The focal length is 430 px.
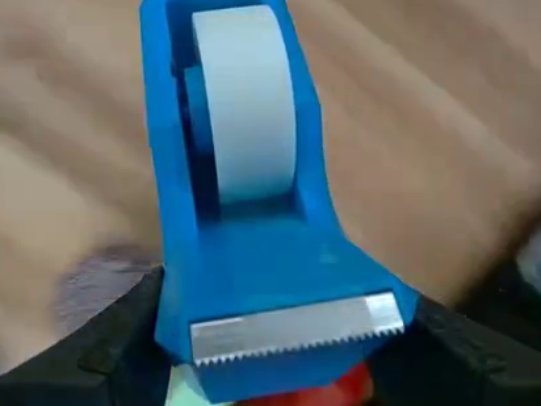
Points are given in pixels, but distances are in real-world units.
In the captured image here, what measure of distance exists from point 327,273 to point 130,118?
0.20m

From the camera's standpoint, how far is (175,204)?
9.2cm

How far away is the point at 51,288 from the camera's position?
250 millimetres

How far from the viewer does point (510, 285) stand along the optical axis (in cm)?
22.0

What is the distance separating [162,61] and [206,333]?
7.5 cm

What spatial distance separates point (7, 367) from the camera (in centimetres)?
25.2

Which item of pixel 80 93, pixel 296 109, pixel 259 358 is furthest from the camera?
pixel 80 93

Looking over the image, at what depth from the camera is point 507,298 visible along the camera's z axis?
0.21m

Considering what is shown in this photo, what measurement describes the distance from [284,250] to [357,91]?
0.594 feet

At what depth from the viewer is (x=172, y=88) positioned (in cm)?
10.4

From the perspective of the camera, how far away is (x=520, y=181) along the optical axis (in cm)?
26.1

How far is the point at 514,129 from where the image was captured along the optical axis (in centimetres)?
25.6

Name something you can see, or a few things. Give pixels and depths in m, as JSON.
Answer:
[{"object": "rigid blue plastic tape dispenser", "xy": [242, 176], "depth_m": 0.099}]

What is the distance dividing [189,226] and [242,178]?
1.8cm

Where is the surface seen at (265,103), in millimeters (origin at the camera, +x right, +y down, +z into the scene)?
(-1, -22, 96)

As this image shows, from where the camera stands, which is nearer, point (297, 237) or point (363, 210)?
point (297, 237)

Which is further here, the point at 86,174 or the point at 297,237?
the point at 86,174

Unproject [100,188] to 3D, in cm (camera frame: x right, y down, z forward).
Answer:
(-10.0, -0.9, 24.2)
